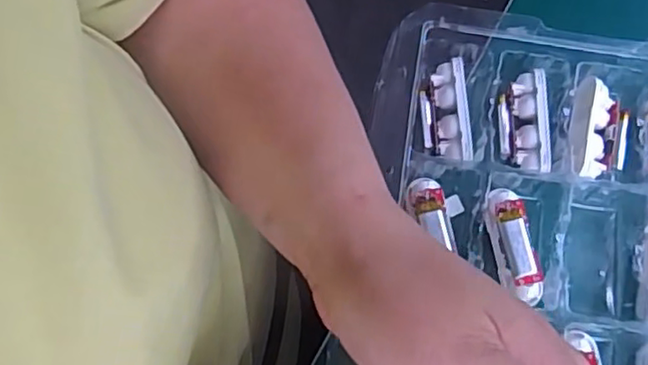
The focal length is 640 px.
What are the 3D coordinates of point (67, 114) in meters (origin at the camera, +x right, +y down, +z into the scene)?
(-0.072, -0.020, 0.189)

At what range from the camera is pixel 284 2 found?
0.958 ft

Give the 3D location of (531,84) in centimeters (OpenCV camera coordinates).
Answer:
(11.9, -5.6, 35.1)

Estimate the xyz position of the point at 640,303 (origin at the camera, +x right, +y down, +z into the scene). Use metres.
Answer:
(0.162, 0.062, 0.316)

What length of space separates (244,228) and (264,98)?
0.363 feet

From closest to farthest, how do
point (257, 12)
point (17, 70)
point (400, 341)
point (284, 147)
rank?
point (17, 70) < point (400, 341) < point (284, 147) < point (257, 12)

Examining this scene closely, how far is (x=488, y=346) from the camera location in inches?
7.93

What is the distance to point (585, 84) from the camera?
0.35m

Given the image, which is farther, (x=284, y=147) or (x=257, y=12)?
(x=257, y=12)

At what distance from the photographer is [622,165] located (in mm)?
344

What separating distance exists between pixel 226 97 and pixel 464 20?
6.01 inches

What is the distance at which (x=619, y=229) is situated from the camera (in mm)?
346

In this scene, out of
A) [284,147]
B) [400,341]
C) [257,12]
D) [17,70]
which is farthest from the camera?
[257,12]

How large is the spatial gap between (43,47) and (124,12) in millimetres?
97

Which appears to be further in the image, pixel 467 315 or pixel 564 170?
pixel 564 170

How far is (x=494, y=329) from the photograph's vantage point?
0.671 ft

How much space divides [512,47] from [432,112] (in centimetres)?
5.8

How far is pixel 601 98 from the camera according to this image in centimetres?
35.1

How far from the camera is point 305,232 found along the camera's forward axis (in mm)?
243

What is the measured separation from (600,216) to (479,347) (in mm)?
189

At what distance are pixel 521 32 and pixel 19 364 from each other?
283 millimetres

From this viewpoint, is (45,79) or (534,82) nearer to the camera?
(45,79)

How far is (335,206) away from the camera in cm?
23.0
